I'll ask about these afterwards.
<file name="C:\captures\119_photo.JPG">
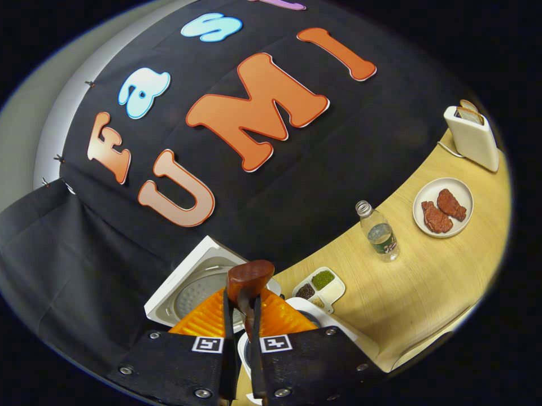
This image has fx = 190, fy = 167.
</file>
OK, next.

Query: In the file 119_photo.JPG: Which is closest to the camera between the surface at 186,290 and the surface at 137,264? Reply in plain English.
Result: Comparing the surface at 186,290 with the surface at 137,264, the nearer to the camera is the surface at 186,290.
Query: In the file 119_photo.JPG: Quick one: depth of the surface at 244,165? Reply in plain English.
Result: The distance between the lens and the surface at 244,165 is 0.550 m.
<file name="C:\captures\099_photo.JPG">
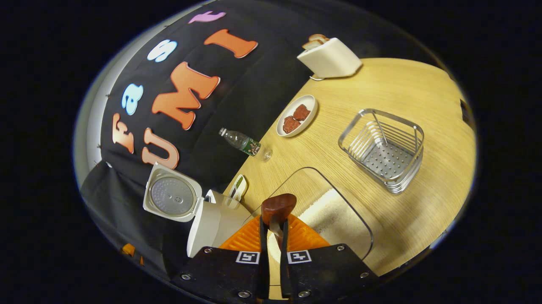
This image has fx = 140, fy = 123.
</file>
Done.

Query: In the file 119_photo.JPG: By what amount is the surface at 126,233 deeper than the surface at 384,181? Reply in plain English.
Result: The surface at 126,233 is more remote from the camera than the surface at 384,181 by 0.104 m.
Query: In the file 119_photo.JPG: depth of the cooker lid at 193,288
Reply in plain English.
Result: In camera coordinates, the cooker lid at 193,288 has a depth of 0.254 m.
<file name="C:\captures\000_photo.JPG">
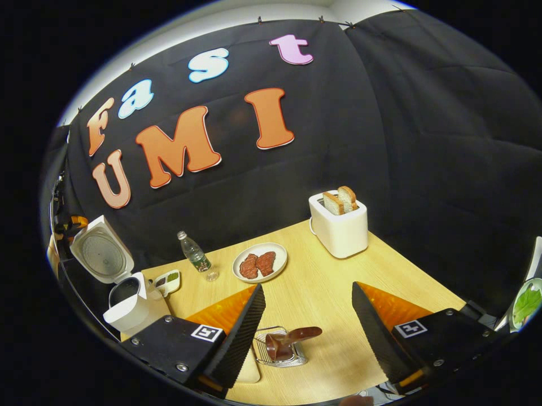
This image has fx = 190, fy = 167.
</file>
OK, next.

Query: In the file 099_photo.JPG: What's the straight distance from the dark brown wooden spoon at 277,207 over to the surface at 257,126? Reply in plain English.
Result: As the crow flies, the dark brown wooden spoon at 277,207 to the surface at 257,126 is 0.686 m.
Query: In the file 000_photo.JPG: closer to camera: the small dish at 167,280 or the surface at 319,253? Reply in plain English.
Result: Of the small dish at 167,280 and the surface at 319,253, the camera is closer to the surface at 319,253.
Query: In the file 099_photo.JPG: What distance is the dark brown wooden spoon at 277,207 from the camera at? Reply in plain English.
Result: The camera is separated from the dark brown wooden spoon at 277,207 by 0.103 m.
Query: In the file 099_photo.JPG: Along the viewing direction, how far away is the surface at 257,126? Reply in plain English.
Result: Judging by eye, the surface at 257,126 is 0.746 m from the camera.
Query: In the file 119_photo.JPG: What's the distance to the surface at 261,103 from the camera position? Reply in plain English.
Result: The range from the camera to the surface at 261,103 is 0.456 m.
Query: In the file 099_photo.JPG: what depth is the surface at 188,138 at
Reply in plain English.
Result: Along the camera's viewing axis, the surface at 188,138 is 0.673 m out.
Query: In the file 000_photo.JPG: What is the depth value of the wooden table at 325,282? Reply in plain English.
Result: The estimated depth of the wooden table at 325,282 from the camera is 0.420 m.
